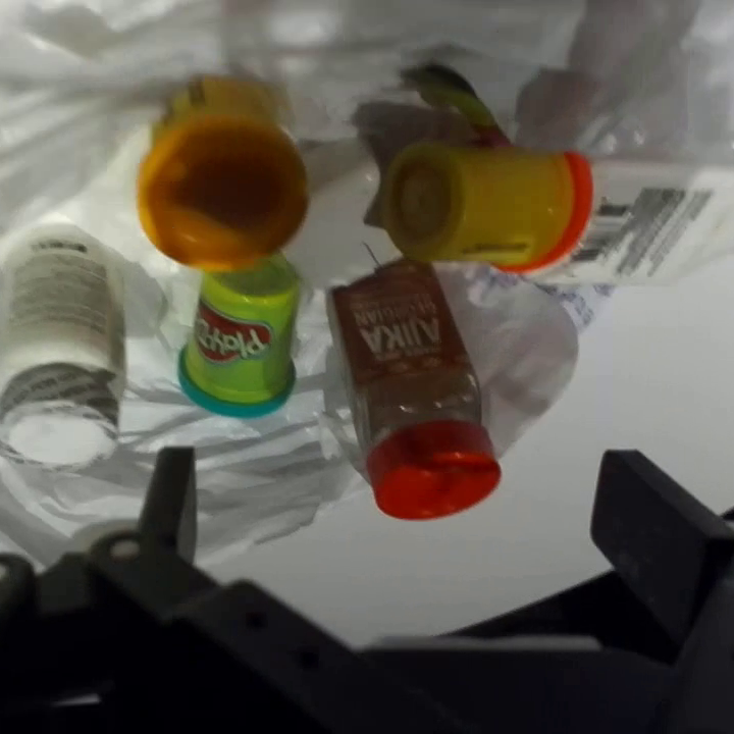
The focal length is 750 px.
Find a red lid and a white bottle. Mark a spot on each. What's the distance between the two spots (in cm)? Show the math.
Red lid: pixel (432, 467), depth ≈ 24.7 cm
White bottle: pixel (61, 343), depth ≈ 24.5 cm
Gap in the image plane ≈ 12.9 cm
Depth gap = 24.7 − 24.5 = 0.2 cm
Distance = √(gap in the image plane² + depth gap²) = √(12.9² + 0.2²) = 12.9 cm
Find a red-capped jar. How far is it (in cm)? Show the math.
Position in the image: (414, 388)
Edge pixels: (379, 268), (446, 515)
Size in the image = √((446 − 379)² + (515 − 268)²) = 256 px
Real size ≈ 9.5 cm
Depth = focal length × real size / size in the image = 750 × 9.5 / 256 = 27.8 cm
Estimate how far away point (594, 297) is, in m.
0.316
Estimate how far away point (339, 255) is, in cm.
27.5
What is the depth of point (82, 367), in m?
0.244
